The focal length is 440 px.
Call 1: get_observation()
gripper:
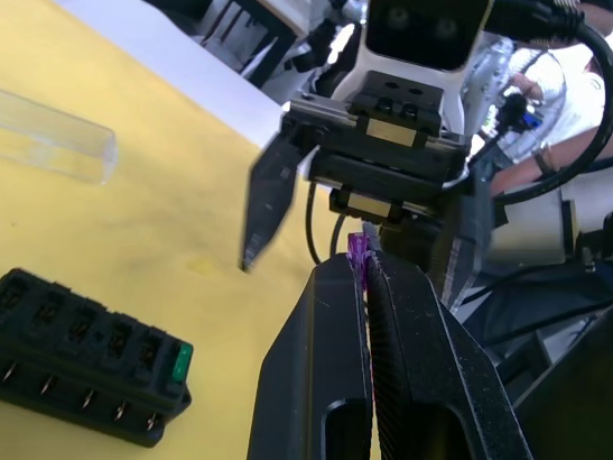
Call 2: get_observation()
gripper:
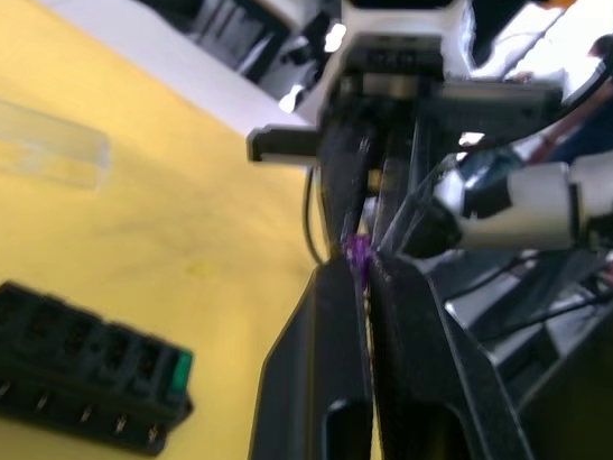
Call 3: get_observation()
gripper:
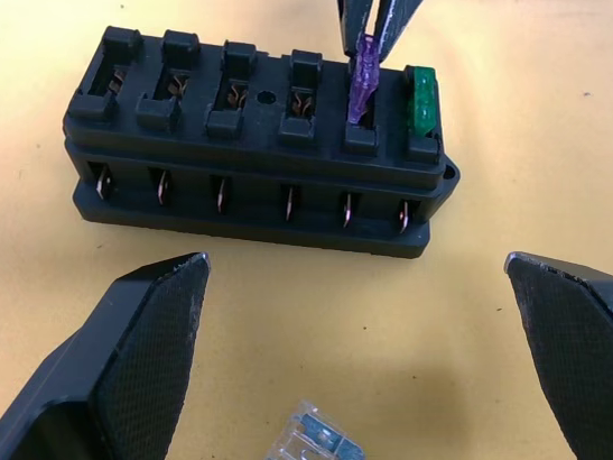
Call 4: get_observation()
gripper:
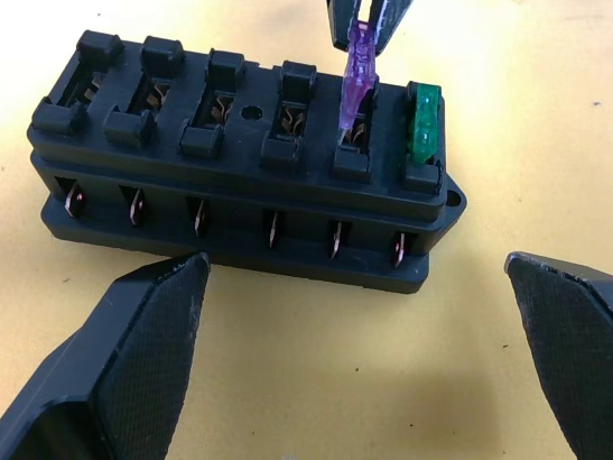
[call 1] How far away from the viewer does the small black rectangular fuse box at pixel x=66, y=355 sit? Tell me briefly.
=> 18.4 centimeters from the camera.
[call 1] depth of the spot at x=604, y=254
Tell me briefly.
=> Roughly 31.9 centimeters from the viewpoint.
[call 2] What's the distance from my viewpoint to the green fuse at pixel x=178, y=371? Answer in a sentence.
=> I'd estimate 20.7 centimeters.
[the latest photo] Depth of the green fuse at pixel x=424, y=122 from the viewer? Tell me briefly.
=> Roughly 9.6 centimeters.
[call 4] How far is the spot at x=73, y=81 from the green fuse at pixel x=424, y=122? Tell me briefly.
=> Straight line: 7.9 centimeters.
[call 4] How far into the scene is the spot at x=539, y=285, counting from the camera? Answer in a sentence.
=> The depth is 8.6 centimeters.
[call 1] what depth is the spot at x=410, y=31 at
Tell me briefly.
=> Around 16.8 centimeters.
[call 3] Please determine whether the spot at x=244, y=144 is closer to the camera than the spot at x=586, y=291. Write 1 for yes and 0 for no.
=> 0
